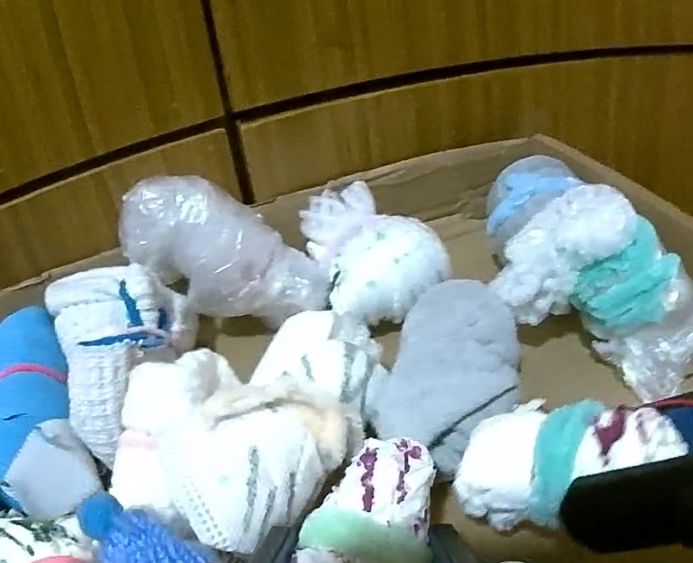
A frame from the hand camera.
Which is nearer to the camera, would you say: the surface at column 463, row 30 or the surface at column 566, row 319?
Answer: surface at column 566, row 319
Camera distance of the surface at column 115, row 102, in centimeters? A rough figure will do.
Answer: 21
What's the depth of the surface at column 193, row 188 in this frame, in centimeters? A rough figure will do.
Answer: 21
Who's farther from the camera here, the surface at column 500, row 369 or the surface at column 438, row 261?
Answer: surface at column 438, row 261
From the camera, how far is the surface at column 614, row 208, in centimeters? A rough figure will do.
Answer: 18
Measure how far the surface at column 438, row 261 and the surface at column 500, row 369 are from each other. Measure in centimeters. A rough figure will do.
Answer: 5
